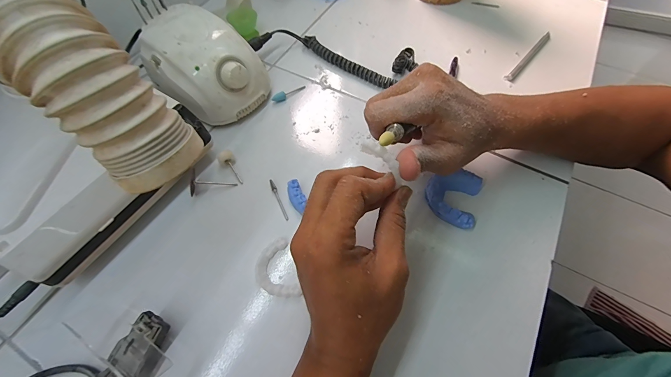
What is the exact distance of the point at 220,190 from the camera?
32.7 centimetres

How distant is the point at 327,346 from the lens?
0.660 ft

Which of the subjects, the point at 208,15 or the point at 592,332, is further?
the point at 592,332

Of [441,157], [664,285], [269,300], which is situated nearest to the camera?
[441,157]

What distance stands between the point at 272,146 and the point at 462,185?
22.2cm

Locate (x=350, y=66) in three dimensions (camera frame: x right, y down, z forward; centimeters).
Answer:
(2.0, -16.8, 40.7)

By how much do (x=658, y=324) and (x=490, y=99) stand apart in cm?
128.2

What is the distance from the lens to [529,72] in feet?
1.34

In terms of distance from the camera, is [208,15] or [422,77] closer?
[422,77]

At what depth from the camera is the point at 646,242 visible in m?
1.04

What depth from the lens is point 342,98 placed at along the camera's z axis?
39.0cm

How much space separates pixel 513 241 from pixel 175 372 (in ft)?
1.09

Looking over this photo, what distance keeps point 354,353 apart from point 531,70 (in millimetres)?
433

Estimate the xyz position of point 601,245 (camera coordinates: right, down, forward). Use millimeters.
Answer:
(1003, 216, 1110)

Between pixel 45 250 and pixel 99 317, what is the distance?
0.244 ft

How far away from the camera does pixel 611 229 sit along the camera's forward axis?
1.09 meters

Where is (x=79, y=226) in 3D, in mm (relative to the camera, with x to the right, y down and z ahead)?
(-220, 32, 253)

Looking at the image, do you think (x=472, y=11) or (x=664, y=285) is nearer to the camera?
(x=472, y=11)

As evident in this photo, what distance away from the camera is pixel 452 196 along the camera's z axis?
0.32m

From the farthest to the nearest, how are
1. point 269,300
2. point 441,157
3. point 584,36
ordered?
point 584,36, point 269,300, point 441,157

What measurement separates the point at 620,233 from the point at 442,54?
1.16m

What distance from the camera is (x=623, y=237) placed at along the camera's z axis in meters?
1.08

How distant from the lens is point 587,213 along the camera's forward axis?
1.12 meters
